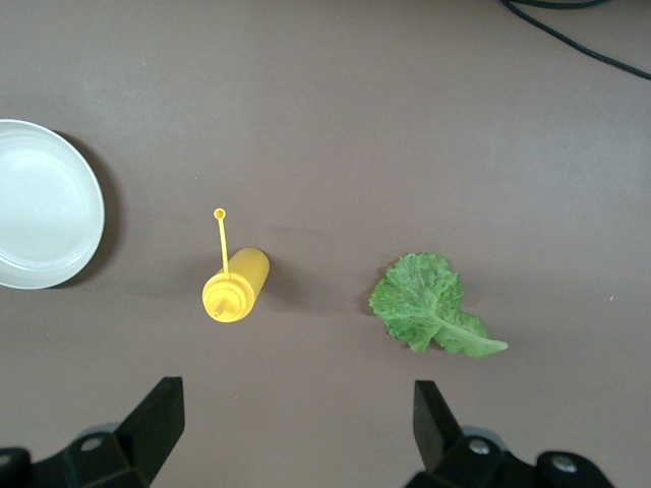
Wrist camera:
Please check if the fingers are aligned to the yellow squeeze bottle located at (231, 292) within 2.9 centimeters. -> No
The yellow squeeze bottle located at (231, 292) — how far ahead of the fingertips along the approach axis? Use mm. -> 183
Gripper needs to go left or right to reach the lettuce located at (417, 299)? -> right
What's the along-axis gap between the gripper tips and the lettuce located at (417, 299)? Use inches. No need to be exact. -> 12
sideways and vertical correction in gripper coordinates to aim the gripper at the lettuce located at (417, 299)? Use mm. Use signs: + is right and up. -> (124, -43)
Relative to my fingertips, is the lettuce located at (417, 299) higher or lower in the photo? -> Higher
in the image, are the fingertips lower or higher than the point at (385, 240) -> Lower
